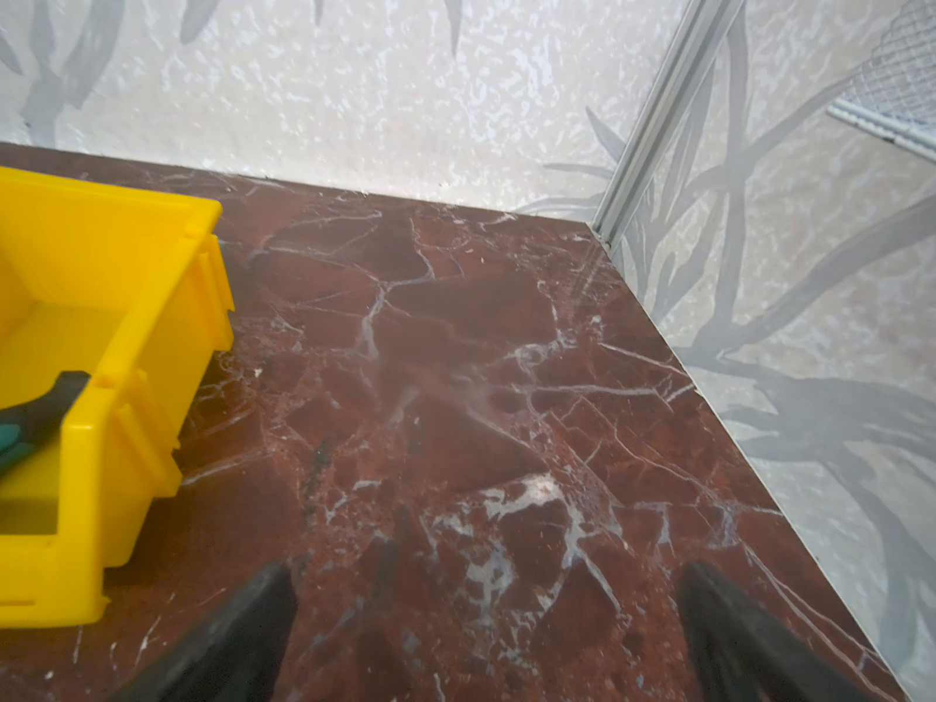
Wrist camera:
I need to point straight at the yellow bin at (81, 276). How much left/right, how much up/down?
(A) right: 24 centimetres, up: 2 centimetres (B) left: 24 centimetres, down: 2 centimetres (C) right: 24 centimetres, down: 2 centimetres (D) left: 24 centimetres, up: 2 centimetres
(D) left: 24 centimetres, up: 2 centimetres

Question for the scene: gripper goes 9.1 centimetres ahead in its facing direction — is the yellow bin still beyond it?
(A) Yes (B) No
(A) Yes

